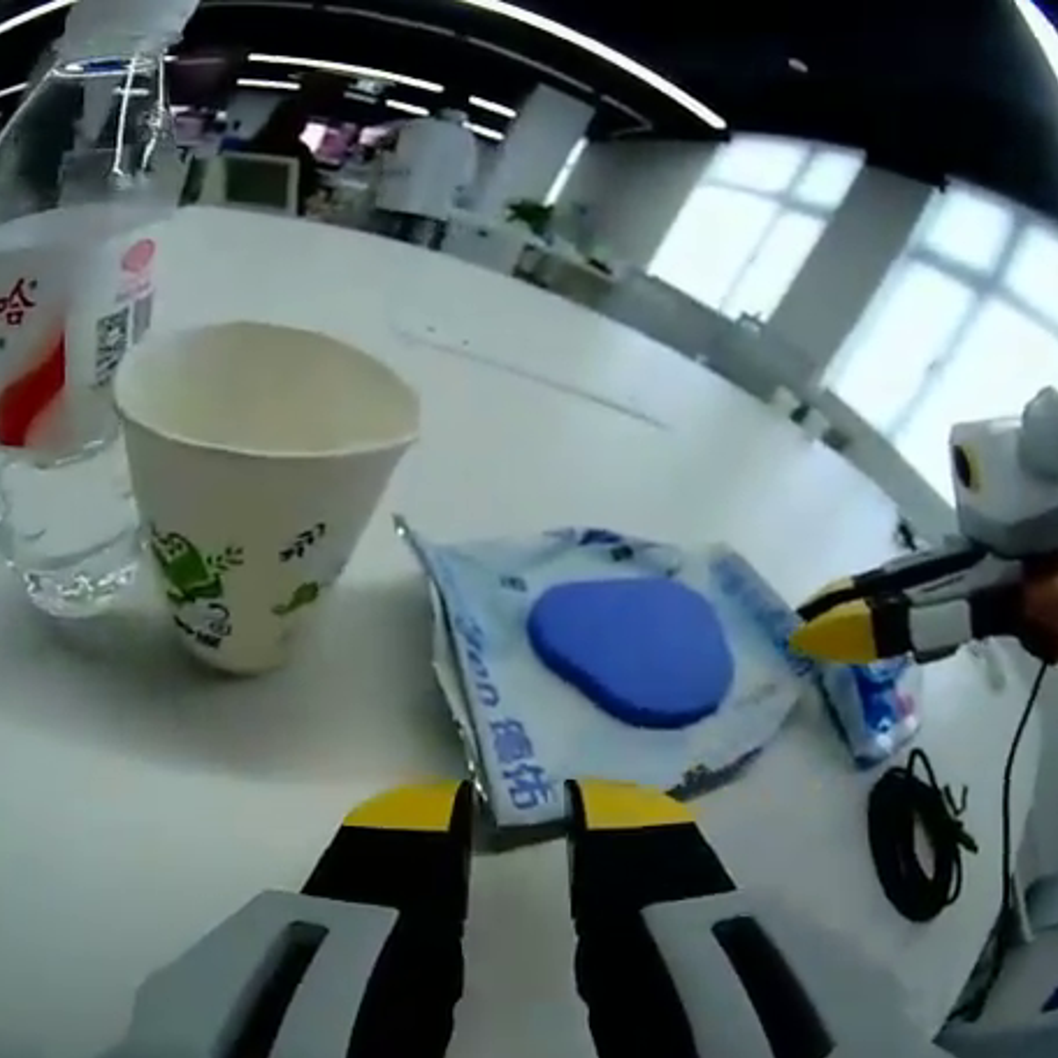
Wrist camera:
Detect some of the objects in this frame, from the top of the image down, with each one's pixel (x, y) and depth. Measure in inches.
- green potted plant: [537, 216], 112.3 in
- white paper cup: [261, 458], 2.9 in
- wet wipes pack: [560, 655], 6.7 in
- blue snack packet: [875, 708], 9.7 in

